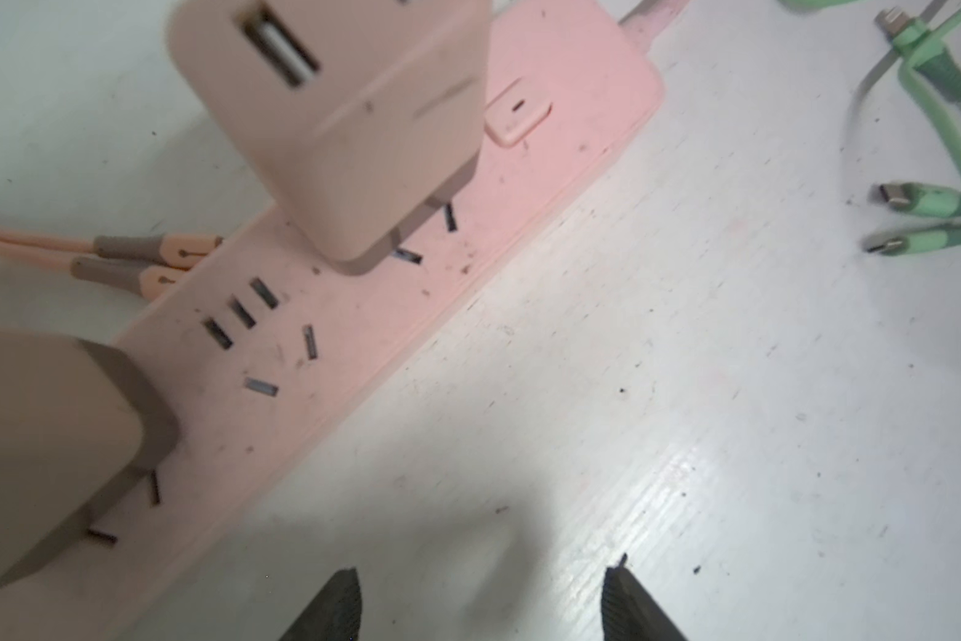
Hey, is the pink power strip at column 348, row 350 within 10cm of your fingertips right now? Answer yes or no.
yes

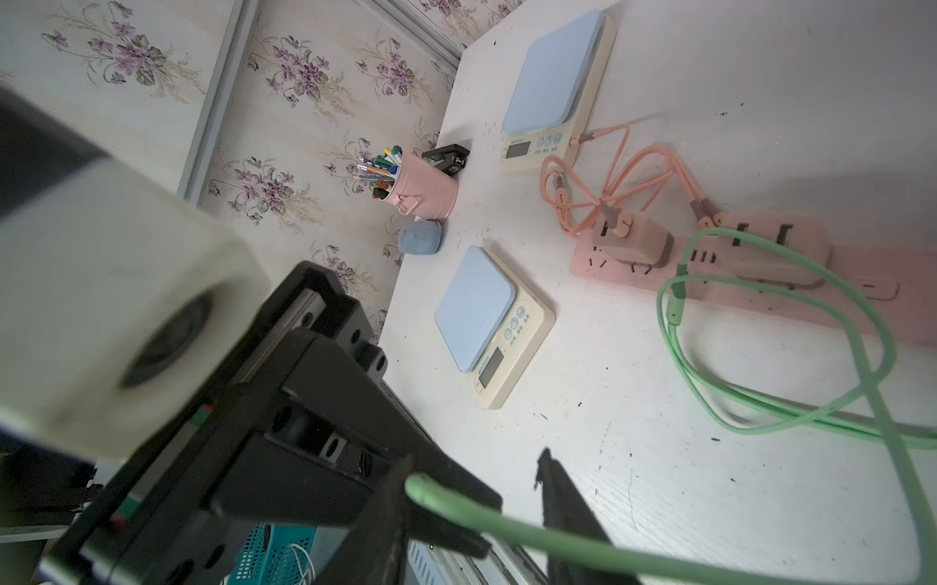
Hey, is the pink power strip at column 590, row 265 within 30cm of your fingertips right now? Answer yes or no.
yes

